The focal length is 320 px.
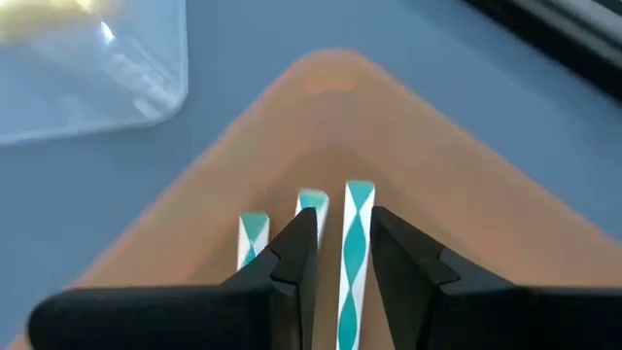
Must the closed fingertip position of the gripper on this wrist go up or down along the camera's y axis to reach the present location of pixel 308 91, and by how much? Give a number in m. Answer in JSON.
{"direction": "up", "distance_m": 0.067}

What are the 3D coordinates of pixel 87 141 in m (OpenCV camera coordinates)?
(-0.130, -0.019, 0.183)

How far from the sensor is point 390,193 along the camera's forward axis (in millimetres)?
167

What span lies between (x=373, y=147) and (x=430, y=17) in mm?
96

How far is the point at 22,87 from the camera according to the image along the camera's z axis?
0.193 meters

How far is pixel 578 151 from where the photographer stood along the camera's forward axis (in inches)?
6.76

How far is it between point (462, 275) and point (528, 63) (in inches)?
7.19

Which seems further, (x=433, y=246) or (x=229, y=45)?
(x=229, y=45)

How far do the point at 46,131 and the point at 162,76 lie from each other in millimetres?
75

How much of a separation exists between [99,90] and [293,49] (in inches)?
4.78

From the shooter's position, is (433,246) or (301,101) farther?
(301,101)

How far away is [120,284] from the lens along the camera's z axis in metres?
0.160

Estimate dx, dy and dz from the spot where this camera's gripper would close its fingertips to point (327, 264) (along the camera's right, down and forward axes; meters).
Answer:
(-0.002, 0.027, 0.048)

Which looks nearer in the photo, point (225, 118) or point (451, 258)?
point (451, 258)

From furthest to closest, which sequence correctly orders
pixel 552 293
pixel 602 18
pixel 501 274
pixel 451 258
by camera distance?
pixel 602 18, pixel 501 274, pixel 451 258, pixel 552 293

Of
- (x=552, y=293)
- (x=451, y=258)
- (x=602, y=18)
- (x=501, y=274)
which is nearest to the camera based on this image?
(x=552, y=293)

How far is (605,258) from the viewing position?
15.6 centimetres

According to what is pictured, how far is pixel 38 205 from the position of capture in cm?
17.3

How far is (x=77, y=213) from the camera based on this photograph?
17.1 cm

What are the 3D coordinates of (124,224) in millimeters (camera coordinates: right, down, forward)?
(-99, 27, 169)

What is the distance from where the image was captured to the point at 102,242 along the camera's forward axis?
0.545 ft

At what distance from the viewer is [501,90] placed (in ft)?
0.601

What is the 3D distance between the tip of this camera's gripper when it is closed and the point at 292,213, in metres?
0.057

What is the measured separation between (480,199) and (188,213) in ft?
0.511

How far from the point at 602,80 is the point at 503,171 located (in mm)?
79

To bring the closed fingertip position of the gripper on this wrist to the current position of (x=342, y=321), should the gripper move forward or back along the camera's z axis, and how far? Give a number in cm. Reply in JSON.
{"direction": "forward", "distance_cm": 3.4}

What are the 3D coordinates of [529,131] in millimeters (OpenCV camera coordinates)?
(123, -23, 176)
